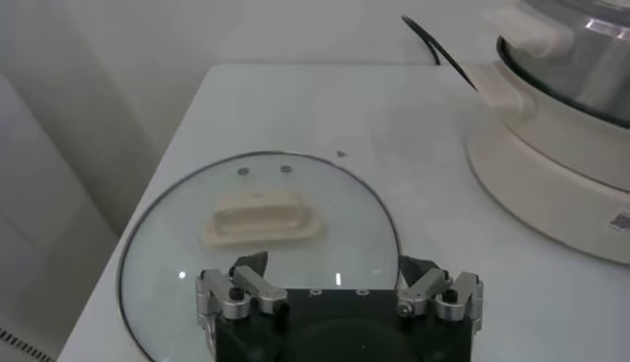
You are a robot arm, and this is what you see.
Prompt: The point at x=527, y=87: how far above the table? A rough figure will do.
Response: 14 centimeters

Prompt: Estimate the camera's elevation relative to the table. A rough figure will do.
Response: 29 centimeters

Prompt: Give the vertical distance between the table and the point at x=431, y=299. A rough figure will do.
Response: 17 centimeters

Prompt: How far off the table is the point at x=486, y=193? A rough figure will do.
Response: 0 centimeters

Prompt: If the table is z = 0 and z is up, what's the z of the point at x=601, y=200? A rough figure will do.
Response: 7 centimeters

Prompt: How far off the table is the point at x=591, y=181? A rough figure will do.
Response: 9 centimeters

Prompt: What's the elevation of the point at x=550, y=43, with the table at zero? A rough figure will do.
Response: 19 centimeters

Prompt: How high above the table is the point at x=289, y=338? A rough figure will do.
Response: 18 centimeters

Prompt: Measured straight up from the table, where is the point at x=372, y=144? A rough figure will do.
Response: 0 centimeters

